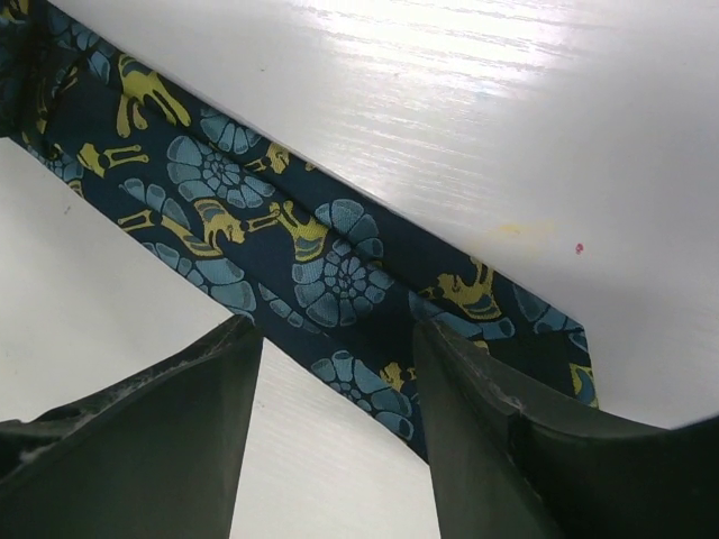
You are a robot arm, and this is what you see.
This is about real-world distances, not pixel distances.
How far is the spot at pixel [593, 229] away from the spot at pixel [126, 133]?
0.171 m
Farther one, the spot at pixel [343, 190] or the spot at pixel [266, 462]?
The spot at pixel [266, 462]
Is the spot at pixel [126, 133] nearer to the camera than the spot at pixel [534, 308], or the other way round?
The spot at pixel [534, 308]
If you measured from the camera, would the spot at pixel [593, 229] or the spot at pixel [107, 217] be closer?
The spot at pixel [593, 229]
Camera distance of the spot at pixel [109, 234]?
0.215 m
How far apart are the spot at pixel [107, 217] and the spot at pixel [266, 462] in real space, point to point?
0.132 m
